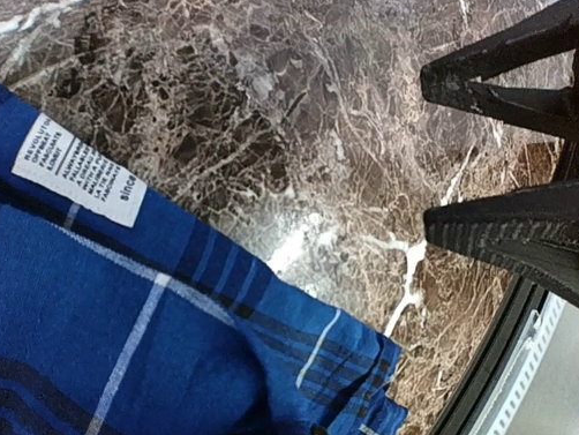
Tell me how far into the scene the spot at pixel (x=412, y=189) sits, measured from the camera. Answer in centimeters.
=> About 22.9 centimeters.
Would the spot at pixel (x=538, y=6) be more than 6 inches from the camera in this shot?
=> Yep.
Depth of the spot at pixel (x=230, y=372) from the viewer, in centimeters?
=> About 8.0 centimeters.
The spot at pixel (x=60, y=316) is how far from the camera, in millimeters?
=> About 73 millimeters.
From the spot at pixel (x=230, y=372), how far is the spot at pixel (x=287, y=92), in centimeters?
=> About 14.1 centimeters.
